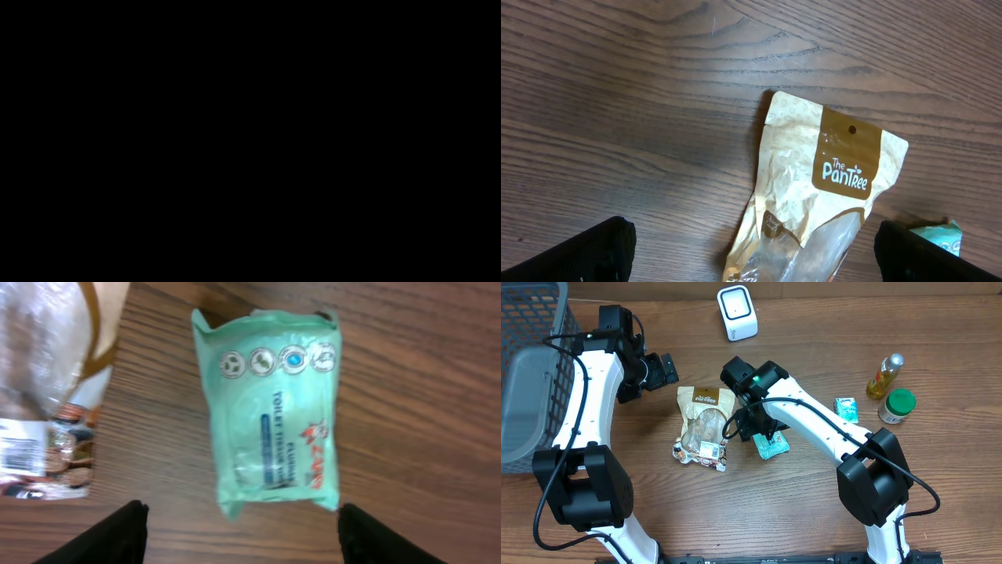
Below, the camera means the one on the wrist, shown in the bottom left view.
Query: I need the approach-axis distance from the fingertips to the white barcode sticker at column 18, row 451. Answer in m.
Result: 0.046 m
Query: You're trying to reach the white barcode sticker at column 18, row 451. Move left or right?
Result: left
